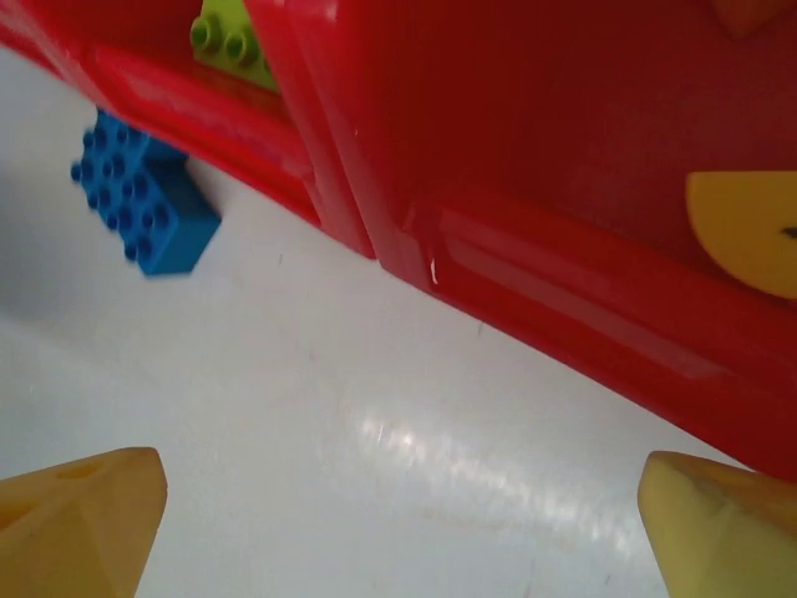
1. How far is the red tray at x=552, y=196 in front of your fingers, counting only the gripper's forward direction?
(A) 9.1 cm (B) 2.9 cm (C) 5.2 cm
C
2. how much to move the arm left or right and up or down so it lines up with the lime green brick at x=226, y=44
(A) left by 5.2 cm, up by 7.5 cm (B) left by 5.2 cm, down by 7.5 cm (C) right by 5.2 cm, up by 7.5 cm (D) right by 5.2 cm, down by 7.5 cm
A
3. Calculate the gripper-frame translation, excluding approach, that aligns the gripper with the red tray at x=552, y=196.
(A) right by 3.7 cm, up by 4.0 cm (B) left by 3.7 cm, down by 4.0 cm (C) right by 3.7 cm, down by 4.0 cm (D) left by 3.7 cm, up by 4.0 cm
A
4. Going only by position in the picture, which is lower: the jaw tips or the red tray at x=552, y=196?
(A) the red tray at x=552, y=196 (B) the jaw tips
B
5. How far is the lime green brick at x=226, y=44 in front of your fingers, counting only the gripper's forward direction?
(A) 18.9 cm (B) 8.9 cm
B
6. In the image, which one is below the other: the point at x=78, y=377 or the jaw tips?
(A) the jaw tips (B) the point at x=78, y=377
A
